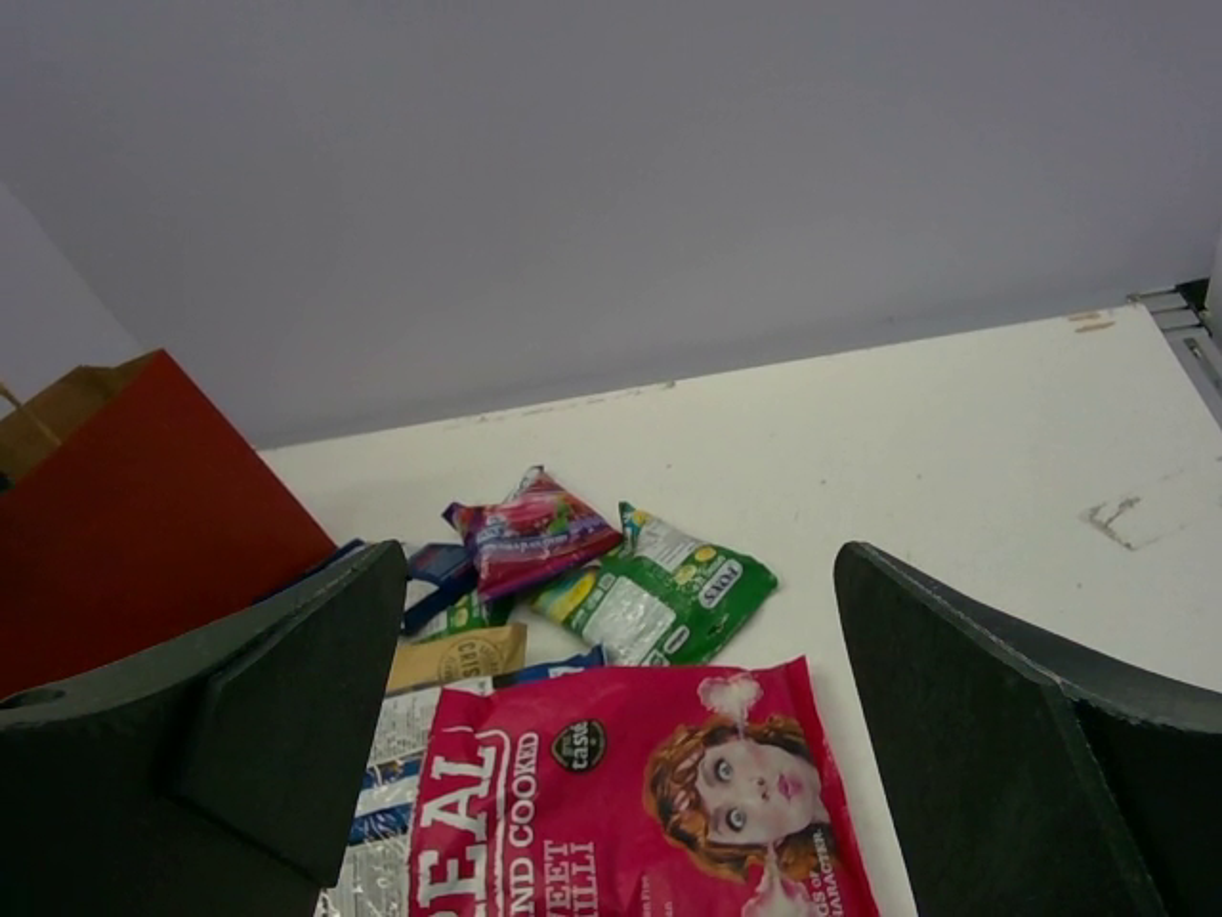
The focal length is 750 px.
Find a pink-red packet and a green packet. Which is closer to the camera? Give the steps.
Pink-red packet: at (604, 791), depth: about 39.7 cm
Green packet: at (663, 600), depth: about 54.5 cm
Compare the depths: 39.7 < 54.5
Closer to the camera: pink-red packet
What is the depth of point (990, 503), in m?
0.56
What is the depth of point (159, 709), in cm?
7.2
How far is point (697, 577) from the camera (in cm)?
55.1
